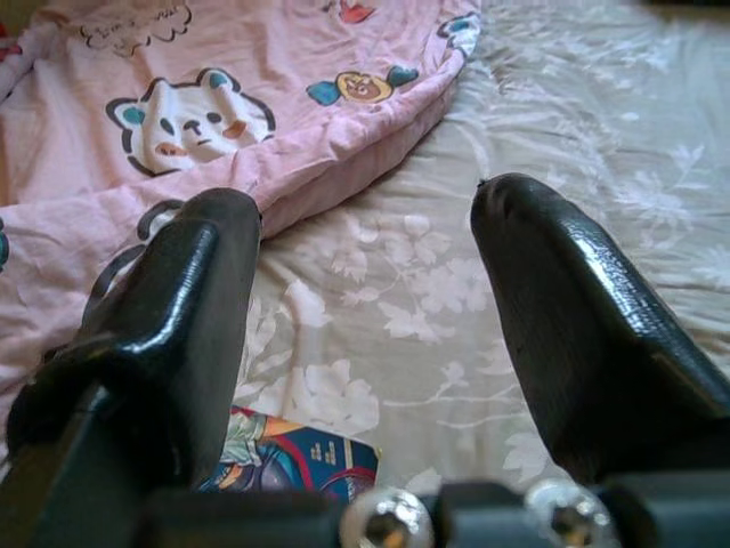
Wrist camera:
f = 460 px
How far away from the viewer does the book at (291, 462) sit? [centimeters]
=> 33.7
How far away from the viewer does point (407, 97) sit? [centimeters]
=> 54.2
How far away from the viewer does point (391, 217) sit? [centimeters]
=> 51.2
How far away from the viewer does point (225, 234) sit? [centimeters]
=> 7.4
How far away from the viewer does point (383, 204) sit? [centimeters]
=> 52.3
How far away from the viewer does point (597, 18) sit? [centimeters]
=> 81.6
